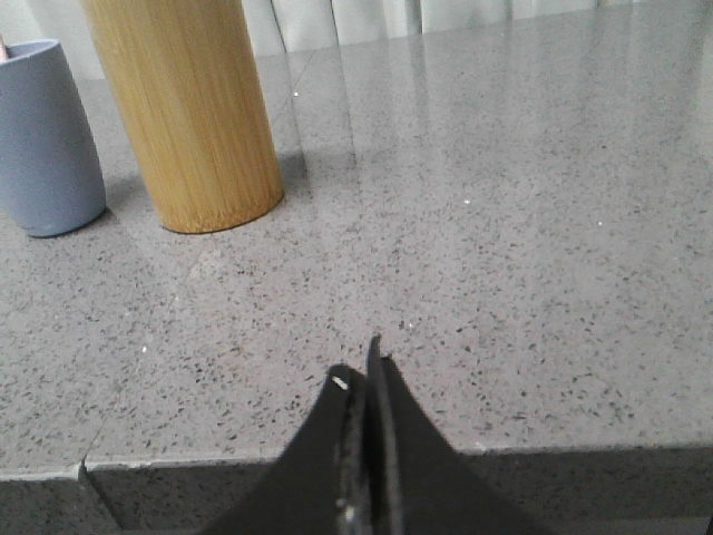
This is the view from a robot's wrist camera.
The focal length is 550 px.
Input: Please estimate how far the bamboo holder near 184,112 lies from the cup near 45,138.
Output: That's roughly 3.7 in.
Input: Please estimate how far point 625,98 lies from point 287,253.
Output: That's roughly 11.3 in.
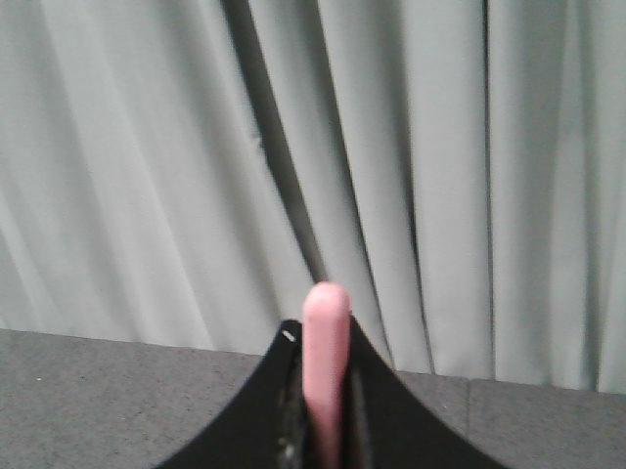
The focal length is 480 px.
Input: Please estimate how far the pale pink chopstick near 326,362 lies from point 416,190.
Output: That's roughly 18.1 in.
Input: Please estimate how far point 578,72 lies from point 226,237.
Output: That's roughly 16.5 in.
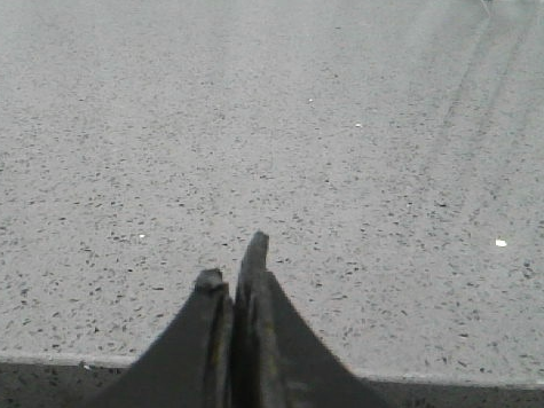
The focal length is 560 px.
Input: Please estimate how far the table near 220,140 lies from point 234,351.
Output: That's roughly 9.2 in.
Input: Please estimate how far point 32,104 lies from point 309,250.
Output: That's roughly 8.8 in.
